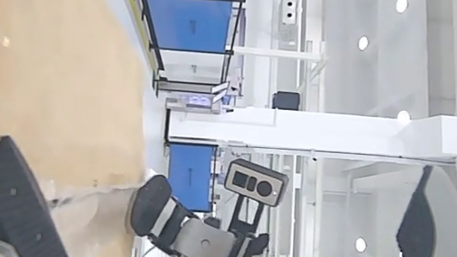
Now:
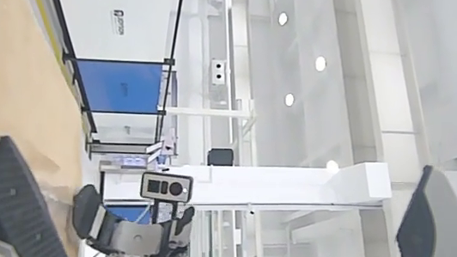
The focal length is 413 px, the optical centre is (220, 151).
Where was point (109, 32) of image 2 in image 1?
out of view
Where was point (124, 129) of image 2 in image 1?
[190, 67]
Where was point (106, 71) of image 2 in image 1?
[175, 7]
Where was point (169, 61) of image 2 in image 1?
out of view
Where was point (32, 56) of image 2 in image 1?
[65, 0]
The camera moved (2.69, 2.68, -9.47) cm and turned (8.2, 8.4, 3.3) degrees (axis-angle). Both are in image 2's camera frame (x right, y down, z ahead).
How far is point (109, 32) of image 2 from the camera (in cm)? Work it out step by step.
Same point in image 1: out of view, so can't triangulate
Depth ≈ 403.7 cm
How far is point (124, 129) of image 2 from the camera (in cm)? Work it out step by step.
Same point in image 1: (190, 67)
Lens distortion: small
With the camera's turn undone = (190, 67) rotated by (-8.2, -8.4, -3.3) degrees = (126, 130)
Parallax in x = 126 - 124 = 2 px, too small to triangulate
Depth ≈ 624.1 cm
